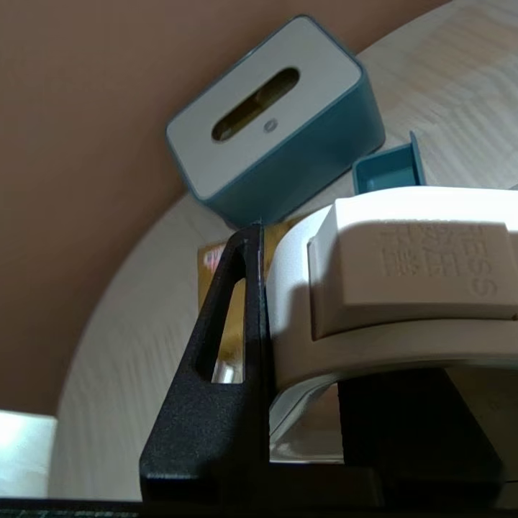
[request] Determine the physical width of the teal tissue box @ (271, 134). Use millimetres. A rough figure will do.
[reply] 169 millimeters
